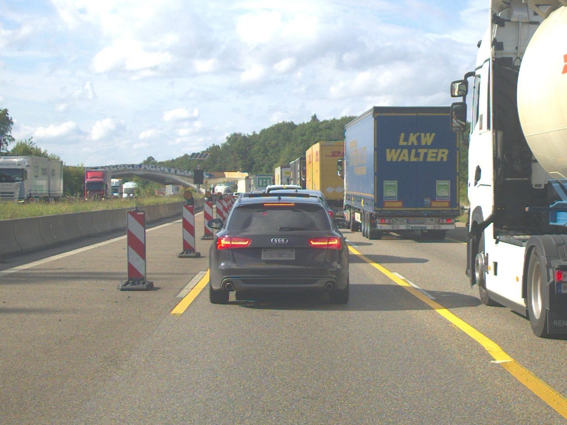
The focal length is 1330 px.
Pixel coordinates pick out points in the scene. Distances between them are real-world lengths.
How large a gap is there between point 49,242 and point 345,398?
83.5 ft

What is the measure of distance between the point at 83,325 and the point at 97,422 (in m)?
6.26

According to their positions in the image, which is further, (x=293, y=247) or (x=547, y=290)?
(x=293, y=247)

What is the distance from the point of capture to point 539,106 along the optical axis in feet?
46.2

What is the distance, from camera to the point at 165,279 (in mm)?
22425

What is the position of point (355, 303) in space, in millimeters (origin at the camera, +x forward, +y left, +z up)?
(17458, -948, -1191)

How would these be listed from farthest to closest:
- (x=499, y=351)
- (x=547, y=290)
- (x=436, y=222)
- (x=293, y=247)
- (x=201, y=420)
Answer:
1. (x=436, y=222)
2. (x=293, y=247)
3. (x=547, y=290)
4. (x=499, y=351)
5. (x=201, y=420)

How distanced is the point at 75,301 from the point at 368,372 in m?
7.75

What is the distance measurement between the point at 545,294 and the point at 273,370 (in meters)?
3.76

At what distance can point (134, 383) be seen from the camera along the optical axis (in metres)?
10.5

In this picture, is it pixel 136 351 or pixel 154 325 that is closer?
pixel 136 351

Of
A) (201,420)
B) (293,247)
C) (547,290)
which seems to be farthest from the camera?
(293,247)

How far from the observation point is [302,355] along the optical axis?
40.6 ft

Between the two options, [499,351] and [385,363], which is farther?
[499,351]

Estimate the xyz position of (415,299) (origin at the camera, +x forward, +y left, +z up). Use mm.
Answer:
(18561, -1850, -1208)

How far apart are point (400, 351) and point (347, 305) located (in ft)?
15.1

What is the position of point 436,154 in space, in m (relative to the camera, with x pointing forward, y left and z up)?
(39.24, -4.52, 1.70)

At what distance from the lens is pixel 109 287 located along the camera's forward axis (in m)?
20.4

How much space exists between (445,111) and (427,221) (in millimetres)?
3252

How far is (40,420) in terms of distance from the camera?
28.8 feet

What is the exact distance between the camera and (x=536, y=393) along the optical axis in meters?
10.1

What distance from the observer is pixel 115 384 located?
10.5 meters

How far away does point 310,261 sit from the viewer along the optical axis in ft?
54.8
